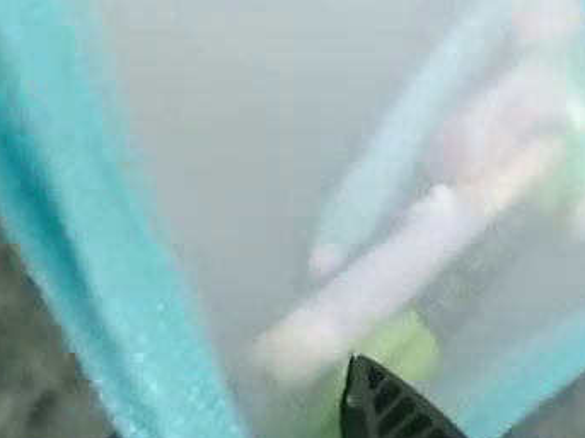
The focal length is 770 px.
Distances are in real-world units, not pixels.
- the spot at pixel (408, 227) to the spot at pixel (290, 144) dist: 1.5 in.
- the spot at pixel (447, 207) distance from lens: 8.3 in.
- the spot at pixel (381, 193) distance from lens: 8.1 in.
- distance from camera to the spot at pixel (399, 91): 8.5 in.
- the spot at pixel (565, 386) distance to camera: 8.5 in.
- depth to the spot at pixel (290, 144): 7.9 in.
